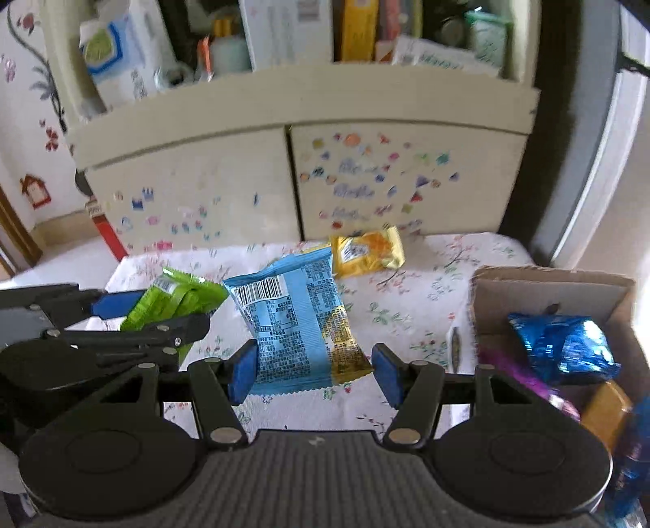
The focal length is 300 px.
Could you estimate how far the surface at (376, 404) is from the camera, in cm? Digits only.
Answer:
21.6
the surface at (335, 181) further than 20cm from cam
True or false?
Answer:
True.
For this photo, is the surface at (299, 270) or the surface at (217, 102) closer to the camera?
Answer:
surface at (299, 270)
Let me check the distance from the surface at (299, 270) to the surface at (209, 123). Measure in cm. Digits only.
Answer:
21.1
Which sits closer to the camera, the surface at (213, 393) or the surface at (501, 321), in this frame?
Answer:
surface at (213, 393)
